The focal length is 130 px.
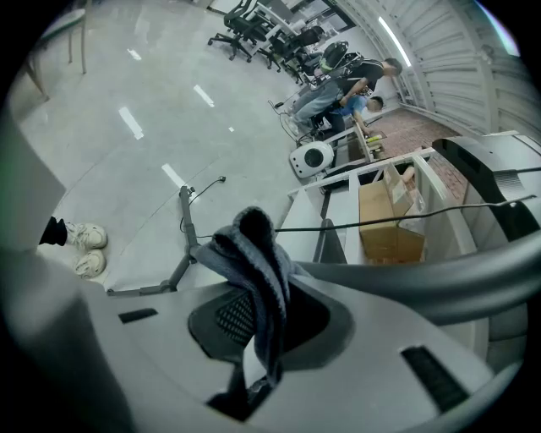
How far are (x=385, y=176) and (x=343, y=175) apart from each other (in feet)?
1.033

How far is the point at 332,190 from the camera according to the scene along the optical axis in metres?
1.806

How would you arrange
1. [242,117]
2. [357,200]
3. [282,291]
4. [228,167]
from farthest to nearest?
[242,117], [228,167], [357,200], [282,291]

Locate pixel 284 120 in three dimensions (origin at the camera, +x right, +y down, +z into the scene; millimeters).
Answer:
(134, -1180, 1411)

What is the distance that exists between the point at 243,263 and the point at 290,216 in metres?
0.829

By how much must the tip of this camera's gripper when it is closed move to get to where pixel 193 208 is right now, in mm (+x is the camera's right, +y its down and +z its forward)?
(-412, -78, 492)

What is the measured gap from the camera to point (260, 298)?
0.256ft

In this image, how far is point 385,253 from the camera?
1.519ft

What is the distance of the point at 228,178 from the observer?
0.779 meters

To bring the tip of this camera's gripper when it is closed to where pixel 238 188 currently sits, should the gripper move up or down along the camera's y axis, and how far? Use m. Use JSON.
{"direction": "up", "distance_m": 0.220}

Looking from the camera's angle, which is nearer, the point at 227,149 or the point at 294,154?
the point at 227,149

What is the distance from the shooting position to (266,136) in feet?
3.672

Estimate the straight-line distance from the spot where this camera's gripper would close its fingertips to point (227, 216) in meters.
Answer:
0.683

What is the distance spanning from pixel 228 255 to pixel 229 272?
1.1 centimetres

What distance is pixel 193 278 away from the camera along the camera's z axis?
0.497m

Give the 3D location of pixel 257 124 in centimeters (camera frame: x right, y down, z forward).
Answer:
(-15.6, -83.6, 105.9)

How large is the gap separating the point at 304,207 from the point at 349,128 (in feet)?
4.698

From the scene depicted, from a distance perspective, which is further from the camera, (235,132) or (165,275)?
(235,132)

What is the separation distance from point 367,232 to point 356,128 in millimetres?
1682

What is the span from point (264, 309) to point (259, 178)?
37.62 inches

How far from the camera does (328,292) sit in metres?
0.068

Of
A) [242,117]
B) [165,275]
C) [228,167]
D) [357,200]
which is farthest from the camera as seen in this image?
[242,117]

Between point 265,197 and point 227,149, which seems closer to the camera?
point 227,149

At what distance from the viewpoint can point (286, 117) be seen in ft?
4.794

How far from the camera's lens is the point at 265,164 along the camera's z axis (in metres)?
1.036

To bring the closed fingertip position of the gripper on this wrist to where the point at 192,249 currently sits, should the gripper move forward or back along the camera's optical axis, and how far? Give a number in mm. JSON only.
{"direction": "forward", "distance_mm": 334}

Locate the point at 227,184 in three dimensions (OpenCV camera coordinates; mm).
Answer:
(-291, -180, 769)
